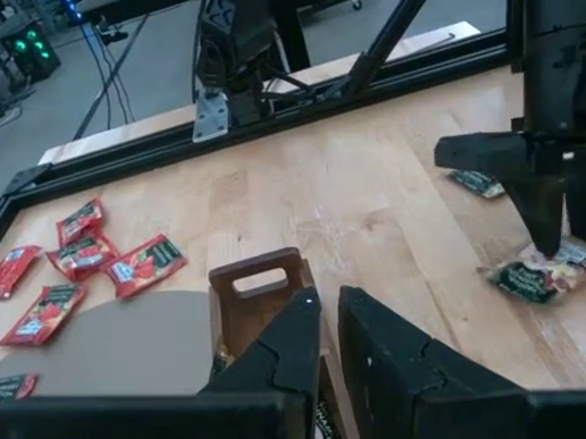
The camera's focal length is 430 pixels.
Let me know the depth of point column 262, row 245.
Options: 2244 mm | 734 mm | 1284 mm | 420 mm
420 mm
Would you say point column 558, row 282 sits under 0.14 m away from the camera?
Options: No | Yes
No
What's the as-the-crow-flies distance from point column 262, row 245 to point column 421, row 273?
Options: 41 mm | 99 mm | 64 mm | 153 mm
153 mm
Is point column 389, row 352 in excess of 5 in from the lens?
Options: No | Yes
No
